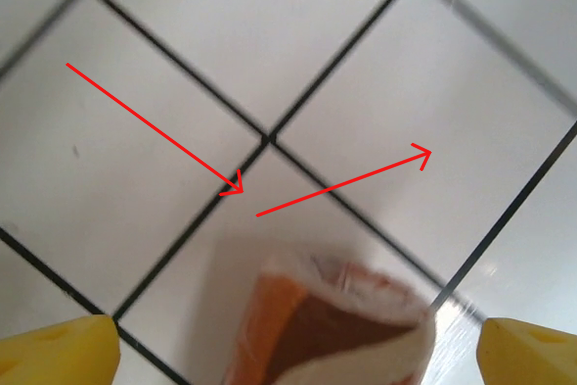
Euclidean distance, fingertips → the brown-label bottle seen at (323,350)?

about 0.4 in

